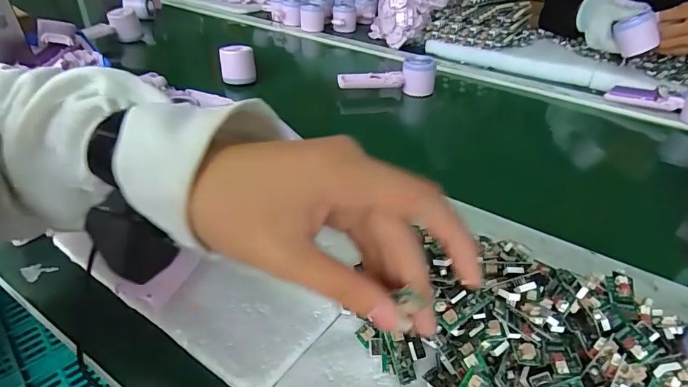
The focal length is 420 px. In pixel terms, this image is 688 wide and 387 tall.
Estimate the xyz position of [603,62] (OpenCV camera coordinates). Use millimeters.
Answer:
(475, -238, 758)

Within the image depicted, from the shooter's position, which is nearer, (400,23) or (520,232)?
(520,232)

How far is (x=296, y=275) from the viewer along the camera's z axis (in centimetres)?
19.9

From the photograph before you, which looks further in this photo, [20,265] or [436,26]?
[436,26]

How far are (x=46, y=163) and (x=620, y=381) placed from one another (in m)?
0.362

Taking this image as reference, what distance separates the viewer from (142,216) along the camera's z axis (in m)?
0.227

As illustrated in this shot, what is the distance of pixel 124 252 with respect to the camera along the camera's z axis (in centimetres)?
23.5

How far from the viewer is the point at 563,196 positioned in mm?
1179

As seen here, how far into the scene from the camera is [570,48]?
0.817m

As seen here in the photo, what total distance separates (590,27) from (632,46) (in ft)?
0.473

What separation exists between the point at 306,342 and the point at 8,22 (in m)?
0.685

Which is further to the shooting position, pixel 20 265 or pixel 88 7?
pixel 88 7

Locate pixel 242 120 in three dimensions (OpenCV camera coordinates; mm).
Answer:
(-56, -40, 238)

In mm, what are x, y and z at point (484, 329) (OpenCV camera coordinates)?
(96, 93, 279)

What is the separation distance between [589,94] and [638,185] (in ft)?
1.856

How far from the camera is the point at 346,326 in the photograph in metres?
0.317

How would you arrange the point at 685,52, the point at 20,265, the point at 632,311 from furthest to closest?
the point at 685,52 → the point at 20,265 → the point at 632,311

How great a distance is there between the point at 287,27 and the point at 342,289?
97.2cm

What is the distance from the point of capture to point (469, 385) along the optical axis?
0.244 meters

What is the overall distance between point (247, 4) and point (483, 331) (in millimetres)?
1093

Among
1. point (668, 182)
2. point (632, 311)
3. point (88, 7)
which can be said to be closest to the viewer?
point (632, 311)

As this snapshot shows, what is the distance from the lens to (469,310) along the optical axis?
0.282 meters

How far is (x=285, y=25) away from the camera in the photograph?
41.24 inches
